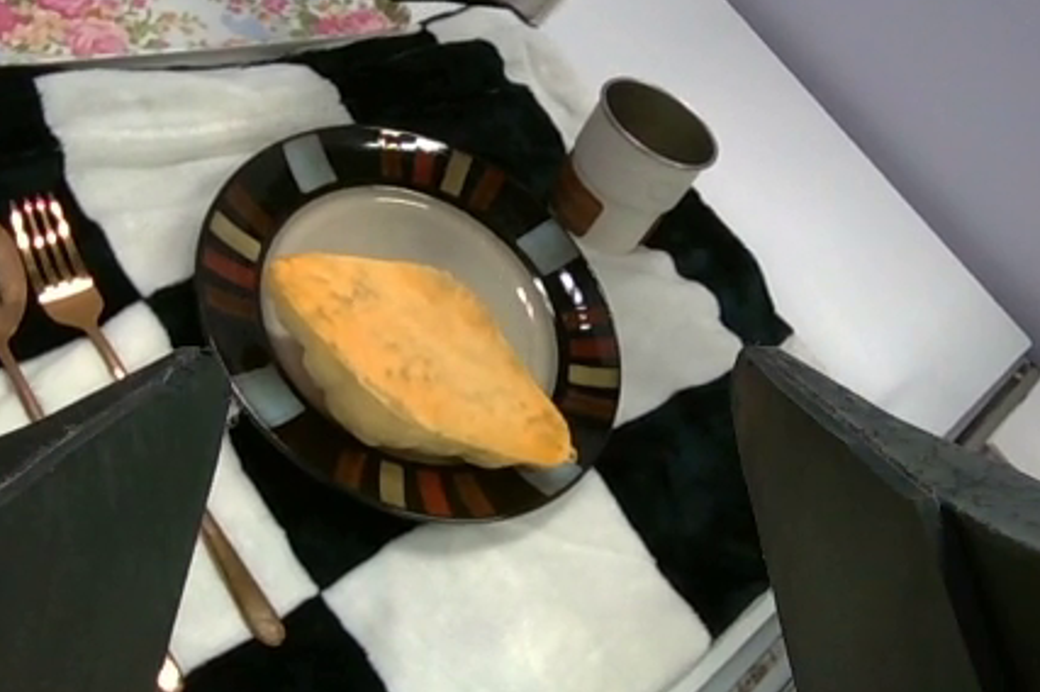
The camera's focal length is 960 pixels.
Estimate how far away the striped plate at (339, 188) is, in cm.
45.9
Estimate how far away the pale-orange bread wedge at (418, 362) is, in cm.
42.6
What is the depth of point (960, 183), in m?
0.819
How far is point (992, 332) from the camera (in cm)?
76.8
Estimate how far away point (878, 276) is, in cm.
73.1
